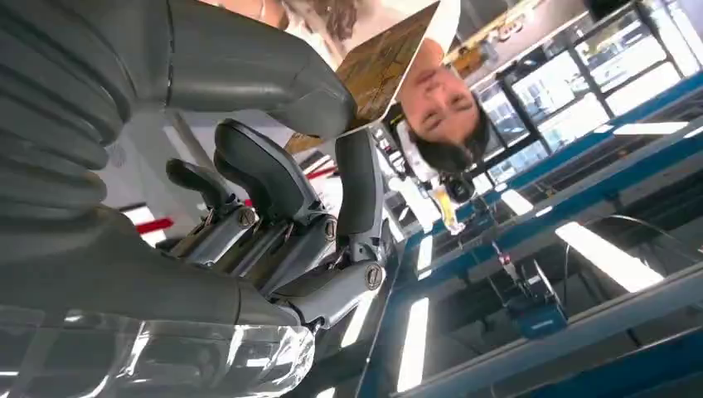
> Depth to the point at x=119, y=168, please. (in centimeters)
Maybe 139.6 centimeters.
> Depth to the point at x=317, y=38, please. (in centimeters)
Maybe 85.2 centimeters.
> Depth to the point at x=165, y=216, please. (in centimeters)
Maybe 141.0 centimeters.
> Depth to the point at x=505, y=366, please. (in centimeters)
Maybe 218.1 centimeters.
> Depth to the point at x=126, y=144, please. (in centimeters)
Maybe 135.1 centimeters.
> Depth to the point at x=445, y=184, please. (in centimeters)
Maybe 196.9 centimeters.
